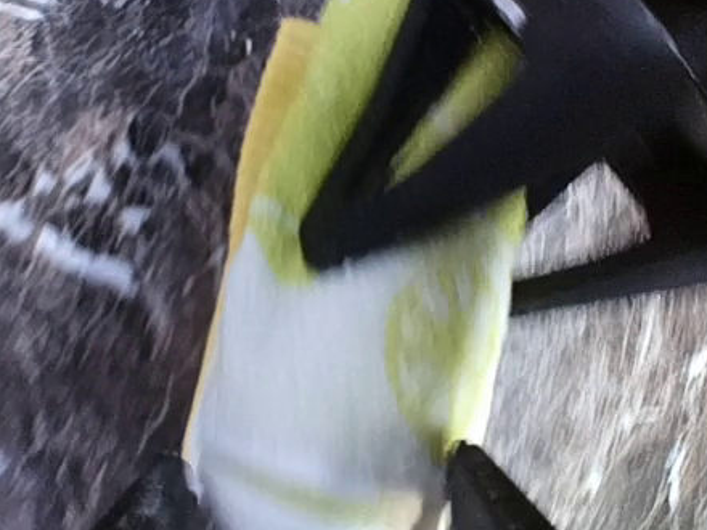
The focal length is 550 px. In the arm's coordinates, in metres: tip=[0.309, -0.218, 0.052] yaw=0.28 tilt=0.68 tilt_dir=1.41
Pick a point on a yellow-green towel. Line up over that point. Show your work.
Yellow-green towel: at (346, 375)
Spot straight below the gripper: (319, 477)
Gap right in the image ≈ 0.004 m
Gap up in the image ≈ 0.021 m
Image right, in the arm's axes = (cos(yaw), sin(yaw)) = (cos(0.28), sin(0.28)) = (0.961, 0.276)
Image up, in the arm's axes = (-sin(yaw), cos(yaw)) = (-0.276, 0.961)
Move = gap right · image right + gap up · image up = 0.004 · (0.961, 0.276) + 0.021 · (-0.276, 0.961) = (-0.002, 0.021) m
Goal = tip + move = (0.309, -0.218) + (-0.002, 0.021) = (0.307, -0.197) m
Length of the move = √((-0.002)² + 0.021²) = 0.021 m
Lined up before the move (within 0.02 m)? 0.021 ≥ 0.02, so no
